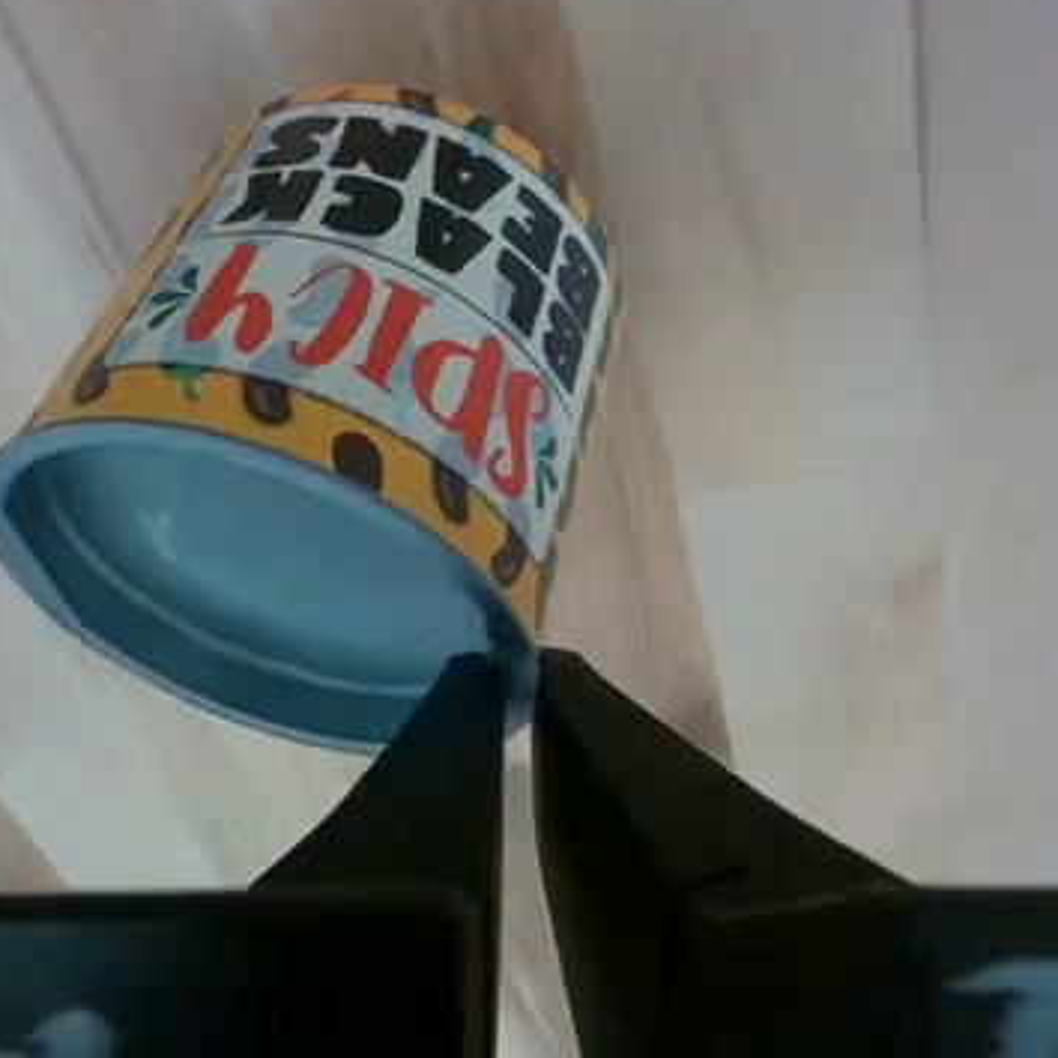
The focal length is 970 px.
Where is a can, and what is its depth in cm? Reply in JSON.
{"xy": [393, 279], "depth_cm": 9.8}
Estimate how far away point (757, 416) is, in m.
0.164
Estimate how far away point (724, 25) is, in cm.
13.3
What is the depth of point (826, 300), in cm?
15.2
